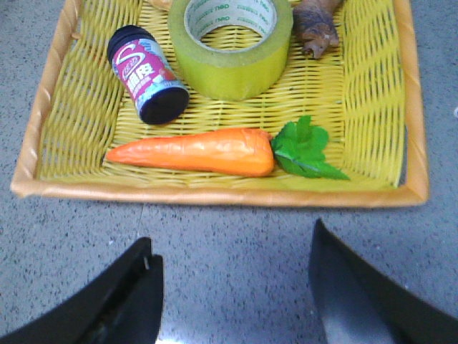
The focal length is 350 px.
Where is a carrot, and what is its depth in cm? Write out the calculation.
Position in the image: (231, 150)
Opposite edges: (130, 142), (272, 154)
Size in pixels = sqrt((272 - 130)^2 + (154 - 142)^2) = 143 px
True size: about 11.9 cm
Depth = focal length * true size / size in pixels = 350 * 11.9 / 143 = 29.1 cm
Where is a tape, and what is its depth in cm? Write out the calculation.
Position in the image: (239, 74)
Opposite edges: (174, 50), (288, 50)
Size in pixels = 288 - 174 = 114 px
True size: about 9.9 cm
Depth = focal length * true size / size in pixels = 350 * 9.9 / 114 = 30.4 cm
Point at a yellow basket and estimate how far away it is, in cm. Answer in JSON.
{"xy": [360, 92], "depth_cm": 31.3}
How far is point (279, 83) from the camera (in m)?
0.35
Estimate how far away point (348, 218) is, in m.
0.30
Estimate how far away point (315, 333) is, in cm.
26.7
